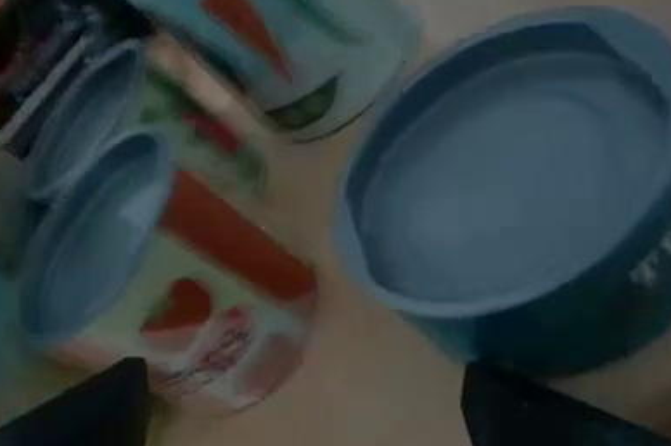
Operator: Pushing it away from the image centre, which direction does the low teal can @ [528, 220] go: right or left?
Robot: right
Operator: Would a student be correct in claiming the camera is closer to the low teal can @ [528, 220] than to the smaller grey-blue lid @ [97, 229]?
Robot: yes
Operator: Suppose the image were accidentally flipped horizontally. Would the smaller grey-blue lid @ [97, 229] then show up to the right or left of the low teal can @ [528, 220]?
Robot: right
